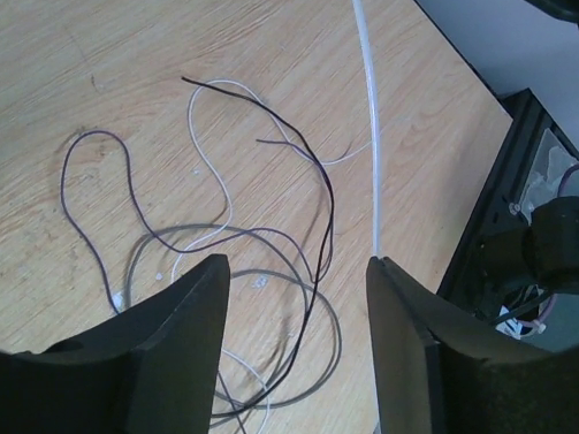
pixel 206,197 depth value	0.377 m.
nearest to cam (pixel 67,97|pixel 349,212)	Pixel 67,97.
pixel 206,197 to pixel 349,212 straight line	0.147 m.
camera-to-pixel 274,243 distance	0.398 m.
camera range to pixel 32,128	0.324 m.
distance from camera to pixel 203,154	0.384 m.
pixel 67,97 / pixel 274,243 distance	0.201 m.
